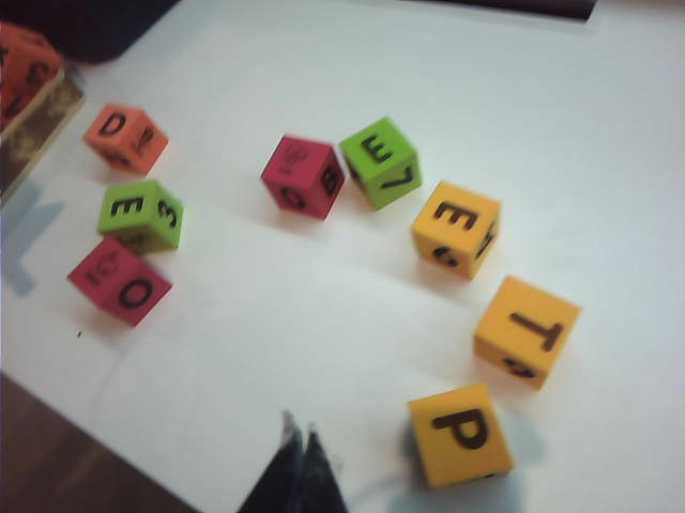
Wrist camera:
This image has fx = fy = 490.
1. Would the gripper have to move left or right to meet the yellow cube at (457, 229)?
right
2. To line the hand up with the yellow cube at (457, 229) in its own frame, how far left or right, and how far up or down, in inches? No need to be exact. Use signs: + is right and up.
[3, -4]
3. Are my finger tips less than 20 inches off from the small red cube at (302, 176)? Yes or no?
Yes
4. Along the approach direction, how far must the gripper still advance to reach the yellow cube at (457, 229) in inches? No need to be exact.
10
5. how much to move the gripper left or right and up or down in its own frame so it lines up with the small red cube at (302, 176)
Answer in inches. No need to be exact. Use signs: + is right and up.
[-1, -3]
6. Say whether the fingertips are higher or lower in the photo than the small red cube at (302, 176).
Lower
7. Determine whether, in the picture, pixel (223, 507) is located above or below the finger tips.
Below
